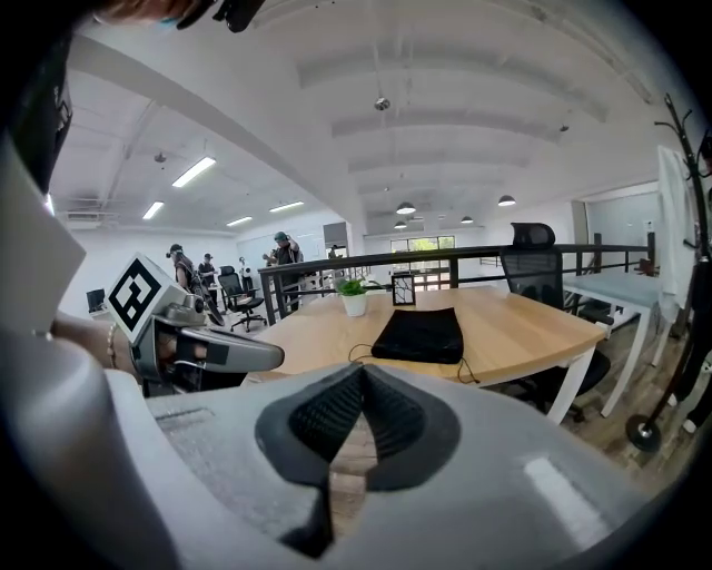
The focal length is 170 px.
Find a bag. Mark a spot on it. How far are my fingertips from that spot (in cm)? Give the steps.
Where the fingertips would meet: at (350, 358), depth ≈ 10.7 cm
Bag: at (419, 334), depth ≈ 47.4 cm
Ahead = object depth - fingertip depth = 47.4 - 10.7 = 36.7 cm
Right of the fingertips ≈ 18.4 cm
Down from the fingertips ≈ 11.2 cm
Straight-line distance = √(ahead² + right² + down²) = √(36.7² + 18.4² + 11.2²) = 42.6 cm
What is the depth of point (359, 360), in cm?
38.9
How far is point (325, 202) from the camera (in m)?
3.04
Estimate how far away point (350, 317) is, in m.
0.70
